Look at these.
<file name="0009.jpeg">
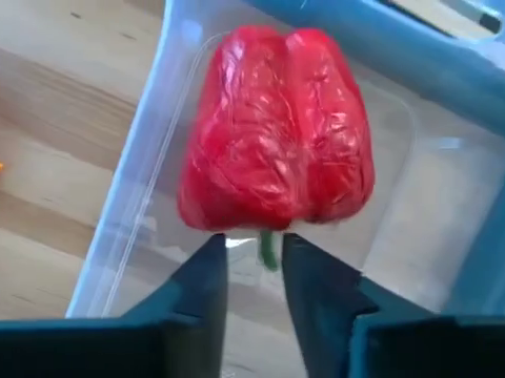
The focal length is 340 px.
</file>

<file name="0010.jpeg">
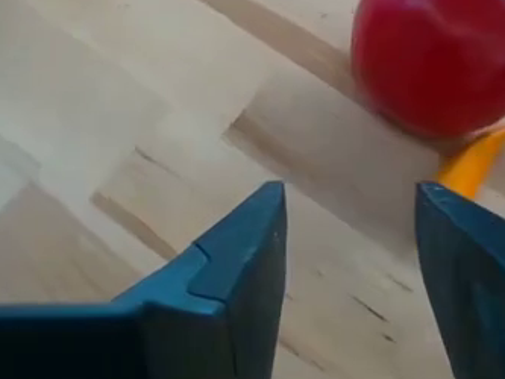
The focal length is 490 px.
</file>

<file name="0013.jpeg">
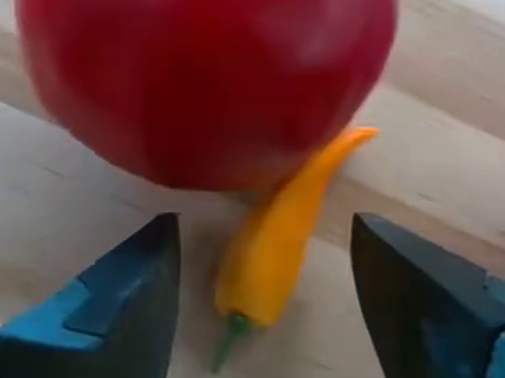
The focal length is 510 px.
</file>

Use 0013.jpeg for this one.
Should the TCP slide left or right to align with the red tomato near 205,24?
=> left
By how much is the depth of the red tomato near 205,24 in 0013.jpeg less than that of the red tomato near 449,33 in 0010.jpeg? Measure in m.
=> 0.086 meters
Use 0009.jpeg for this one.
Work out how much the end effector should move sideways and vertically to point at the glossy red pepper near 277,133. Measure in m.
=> right: 0.003 meters / up: 0.037 meters
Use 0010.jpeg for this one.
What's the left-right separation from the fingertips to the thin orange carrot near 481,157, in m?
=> right: 0.053 meters
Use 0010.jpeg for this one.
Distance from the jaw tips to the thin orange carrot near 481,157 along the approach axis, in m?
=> 0.073 meters
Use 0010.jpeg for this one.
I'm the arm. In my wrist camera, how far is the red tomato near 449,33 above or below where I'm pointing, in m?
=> up: 0.027 meters
